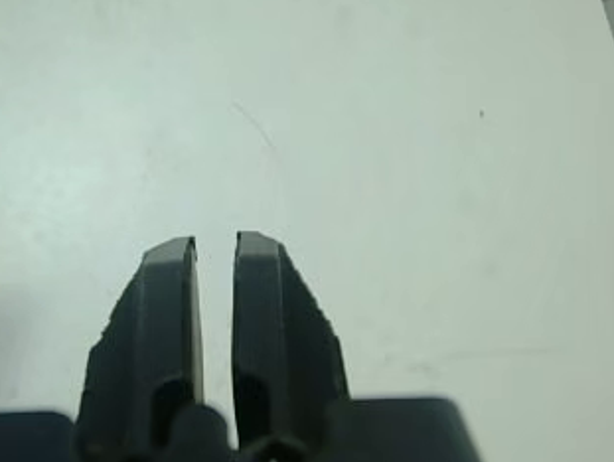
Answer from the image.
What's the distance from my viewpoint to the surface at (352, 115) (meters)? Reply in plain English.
The distance from the camera to the surface at (352, 115) is 0.259m.
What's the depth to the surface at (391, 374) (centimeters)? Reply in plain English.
In this image, the depth of the surface at (391, 374) is roughly 26.1cm.
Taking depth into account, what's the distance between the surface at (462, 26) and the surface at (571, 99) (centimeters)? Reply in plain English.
Between the surface at (462, 26) and the surface at (571, 99), the distance is 14.0cm.
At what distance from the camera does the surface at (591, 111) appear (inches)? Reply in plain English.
The surface at (591, 111) has a depth from the camera of 18.1in.
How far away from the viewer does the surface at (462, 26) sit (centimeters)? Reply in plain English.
The distance from the camera to the surface at (462, 26) is 33.6cm.
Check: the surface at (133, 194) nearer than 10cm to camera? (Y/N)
N.
